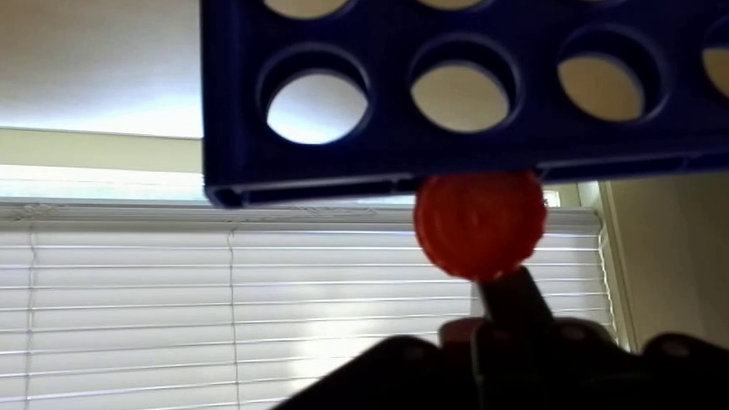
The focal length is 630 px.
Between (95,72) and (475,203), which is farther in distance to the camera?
(95,72)

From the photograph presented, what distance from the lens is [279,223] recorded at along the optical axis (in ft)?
2.438

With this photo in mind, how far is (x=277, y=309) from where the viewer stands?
709mm

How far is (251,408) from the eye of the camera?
0.666 metres

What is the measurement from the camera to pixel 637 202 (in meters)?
0.817

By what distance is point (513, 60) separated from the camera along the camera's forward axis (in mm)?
146

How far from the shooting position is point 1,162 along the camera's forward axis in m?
0.699

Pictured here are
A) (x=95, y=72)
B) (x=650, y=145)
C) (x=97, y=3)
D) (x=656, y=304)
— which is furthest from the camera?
(x=656, y=304)

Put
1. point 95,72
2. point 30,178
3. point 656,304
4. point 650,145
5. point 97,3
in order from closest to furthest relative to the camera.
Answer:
point 650,145 → point 97,3 → point 95,72 → point 30,178 → point 656,304

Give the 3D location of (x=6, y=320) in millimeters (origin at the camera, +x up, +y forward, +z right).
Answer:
(-114, 627, -351)

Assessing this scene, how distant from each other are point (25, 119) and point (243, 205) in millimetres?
579

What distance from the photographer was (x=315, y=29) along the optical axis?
0.148m

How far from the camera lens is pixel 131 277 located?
0.675m

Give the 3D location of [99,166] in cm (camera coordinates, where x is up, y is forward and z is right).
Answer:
(4.3, 71.5, -29.5)

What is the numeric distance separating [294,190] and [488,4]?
6.4 centimetres

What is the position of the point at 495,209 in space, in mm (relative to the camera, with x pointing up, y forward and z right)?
(-1, 141, 30)

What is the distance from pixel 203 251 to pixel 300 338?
14.5cm

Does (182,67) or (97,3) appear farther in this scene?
(182,67)

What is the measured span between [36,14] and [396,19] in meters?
0.422

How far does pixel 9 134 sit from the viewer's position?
0.693 m

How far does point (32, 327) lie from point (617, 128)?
640 mm

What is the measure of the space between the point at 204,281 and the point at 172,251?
0.048 m

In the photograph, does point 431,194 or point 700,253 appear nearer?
point 431,194
